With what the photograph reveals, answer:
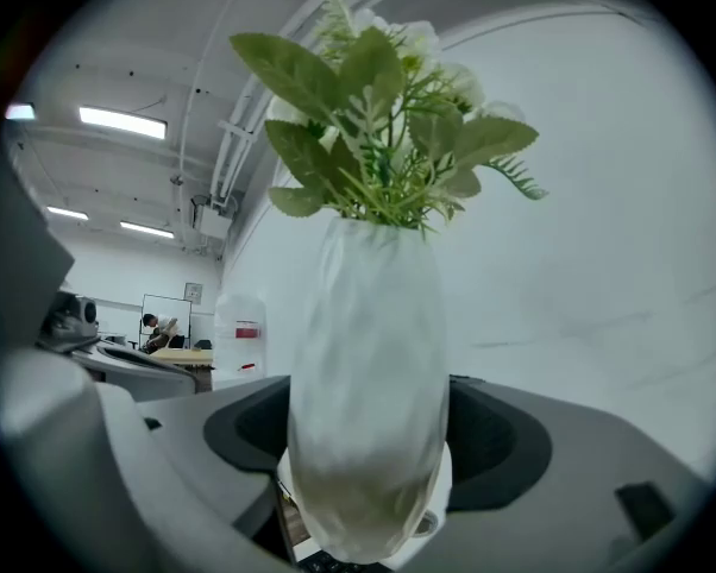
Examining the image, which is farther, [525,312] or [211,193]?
[211,193]

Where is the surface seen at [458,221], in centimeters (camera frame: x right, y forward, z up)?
(22.6, 36.0, 14.9)

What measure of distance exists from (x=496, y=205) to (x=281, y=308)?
3.369 ft

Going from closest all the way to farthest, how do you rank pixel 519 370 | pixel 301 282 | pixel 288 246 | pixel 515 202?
1. pixel 519 370
2. pixel 515 202
3. pixel 301 282
4. pixel 288 246

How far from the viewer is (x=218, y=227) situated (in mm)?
3204

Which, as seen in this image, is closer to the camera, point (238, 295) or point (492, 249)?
point (492, 249)

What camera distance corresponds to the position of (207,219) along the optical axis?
9.263 feet

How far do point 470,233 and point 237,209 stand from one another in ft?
13.245

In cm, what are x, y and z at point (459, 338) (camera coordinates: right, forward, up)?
(20.4, 32.1, -10.4)

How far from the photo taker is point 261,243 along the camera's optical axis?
157.4cm

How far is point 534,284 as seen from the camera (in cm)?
23.8

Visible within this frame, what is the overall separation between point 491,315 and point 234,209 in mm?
4134

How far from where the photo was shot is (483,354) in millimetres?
282

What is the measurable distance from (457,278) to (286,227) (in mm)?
1095

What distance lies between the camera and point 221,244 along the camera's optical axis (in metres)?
4.622

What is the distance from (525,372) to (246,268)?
2351mm

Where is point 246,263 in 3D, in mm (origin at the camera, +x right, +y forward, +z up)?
(-1341, 1987, 282)

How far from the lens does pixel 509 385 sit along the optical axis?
23.4 centimetres

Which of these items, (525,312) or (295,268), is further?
(295,268)

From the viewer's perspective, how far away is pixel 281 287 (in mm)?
1011

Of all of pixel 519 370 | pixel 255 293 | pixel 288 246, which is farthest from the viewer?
pixel 255 293

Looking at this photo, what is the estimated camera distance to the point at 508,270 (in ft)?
0.903

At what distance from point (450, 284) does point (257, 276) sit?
1557 millimetres
